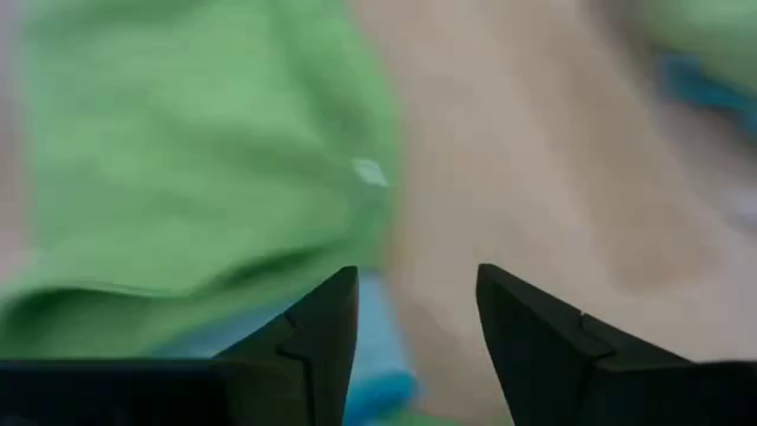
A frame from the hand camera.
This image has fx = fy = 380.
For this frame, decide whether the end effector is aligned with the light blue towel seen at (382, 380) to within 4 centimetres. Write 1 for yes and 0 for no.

0

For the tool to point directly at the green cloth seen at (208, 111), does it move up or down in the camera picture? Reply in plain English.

The gripper, to aim squarely at the green cloth seen at (208, 111), must move in the image up.

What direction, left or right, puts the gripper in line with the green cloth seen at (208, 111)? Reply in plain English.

To bring the tool in line with the green cloth seen at (208, 111), nudge it left.

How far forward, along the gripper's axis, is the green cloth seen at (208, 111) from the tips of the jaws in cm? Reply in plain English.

The gripper's remaining advance to be level with the green cloth seen at (208, 111) is 13.0 centimetres.

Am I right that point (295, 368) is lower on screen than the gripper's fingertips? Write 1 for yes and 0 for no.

1.

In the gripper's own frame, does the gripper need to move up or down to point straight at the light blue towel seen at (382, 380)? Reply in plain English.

For pointing at the light blue towel seen at (382, 380), the required vertical shift in the tool frame is down.

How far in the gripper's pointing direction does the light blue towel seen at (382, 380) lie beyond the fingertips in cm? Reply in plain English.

The along-axis distance from the fingertips to the light blue towel seen at (382, 380) works out to 1.6 centimetres.

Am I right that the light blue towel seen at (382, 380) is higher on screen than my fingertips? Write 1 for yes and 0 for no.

0.

